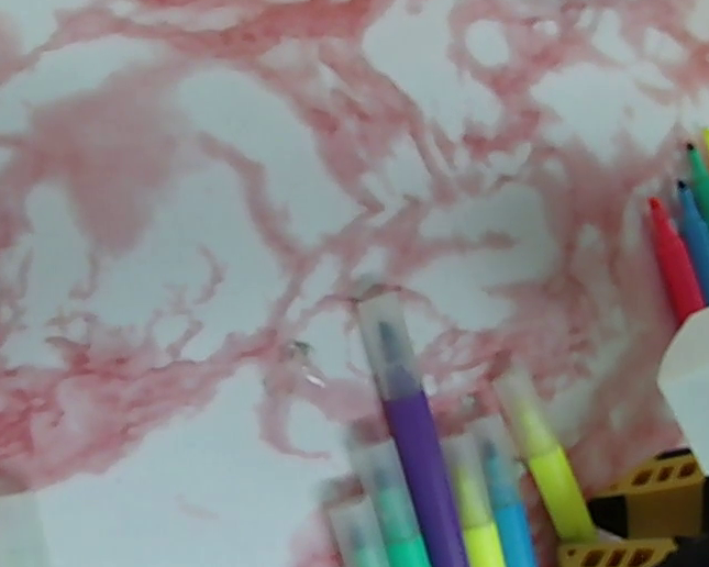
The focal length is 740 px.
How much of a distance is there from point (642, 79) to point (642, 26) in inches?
1.82

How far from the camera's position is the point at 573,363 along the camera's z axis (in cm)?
31.9

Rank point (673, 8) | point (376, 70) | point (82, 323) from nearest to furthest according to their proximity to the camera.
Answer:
1. point (82, 323)
2. point (376, 70)
3. point (673, 8)

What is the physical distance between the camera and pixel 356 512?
239 mm

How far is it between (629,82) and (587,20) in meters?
0.04

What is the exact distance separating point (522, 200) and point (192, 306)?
0.16 m

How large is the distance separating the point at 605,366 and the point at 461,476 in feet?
0.35

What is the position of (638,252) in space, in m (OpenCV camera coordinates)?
(0.147, -0.015, 0.361)

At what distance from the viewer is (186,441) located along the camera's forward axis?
227 millimetres

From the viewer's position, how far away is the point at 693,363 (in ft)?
0.67

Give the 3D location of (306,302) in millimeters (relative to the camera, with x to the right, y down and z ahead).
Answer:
(-17, 7, 259)

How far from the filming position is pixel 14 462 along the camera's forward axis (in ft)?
0.65

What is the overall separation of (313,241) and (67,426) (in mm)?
108

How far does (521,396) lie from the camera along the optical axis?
0.30 m

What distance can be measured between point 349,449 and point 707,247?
0.801 ft

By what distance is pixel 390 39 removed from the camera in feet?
1.01

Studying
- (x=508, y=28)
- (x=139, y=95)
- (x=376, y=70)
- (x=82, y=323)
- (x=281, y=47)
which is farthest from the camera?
(x=508, y=28)

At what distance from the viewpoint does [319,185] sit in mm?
272

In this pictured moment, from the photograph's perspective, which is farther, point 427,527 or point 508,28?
point 508,28

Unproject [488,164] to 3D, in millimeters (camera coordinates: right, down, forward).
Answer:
(59, -51, 319)

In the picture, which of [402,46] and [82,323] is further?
[402,46]

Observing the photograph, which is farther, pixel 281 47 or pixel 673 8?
pixel 673 8

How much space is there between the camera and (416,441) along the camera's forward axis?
0.26 m
